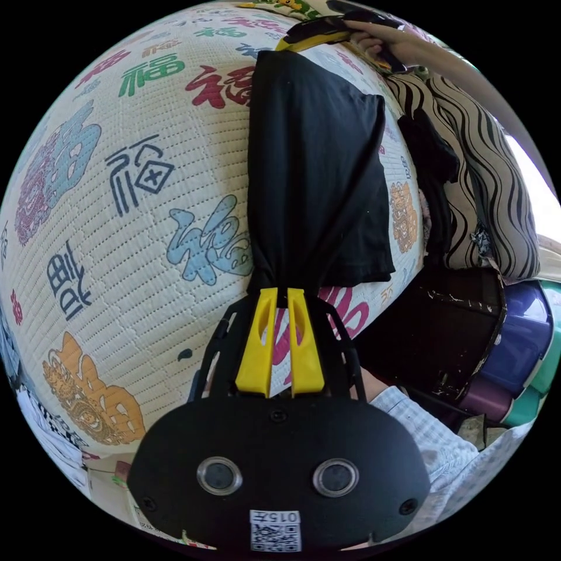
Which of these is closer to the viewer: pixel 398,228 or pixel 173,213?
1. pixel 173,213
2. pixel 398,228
1. pixel 173,213

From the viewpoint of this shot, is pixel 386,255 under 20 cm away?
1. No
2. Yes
1. No

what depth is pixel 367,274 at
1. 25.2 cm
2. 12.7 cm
1. 25.2 cm

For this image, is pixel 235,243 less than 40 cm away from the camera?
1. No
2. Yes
2. Yes

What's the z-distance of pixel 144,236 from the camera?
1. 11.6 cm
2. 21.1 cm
1. 11.6 cm

